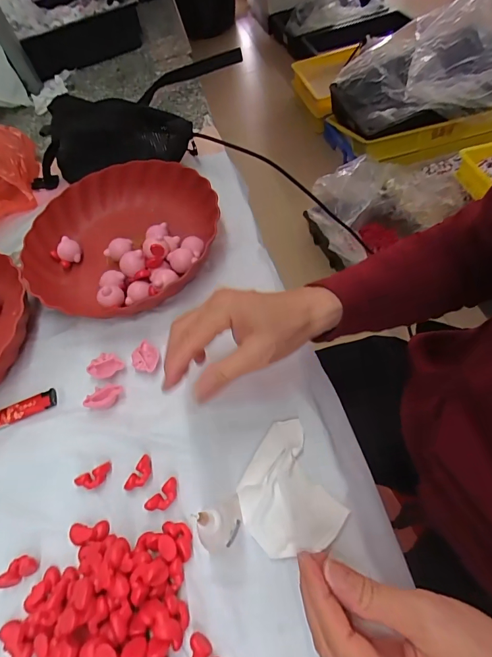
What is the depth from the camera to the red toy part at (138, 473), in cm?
32.5
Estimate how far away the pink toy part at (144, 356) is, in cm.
38.8
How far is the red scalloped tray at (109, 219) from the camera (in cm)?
46.5
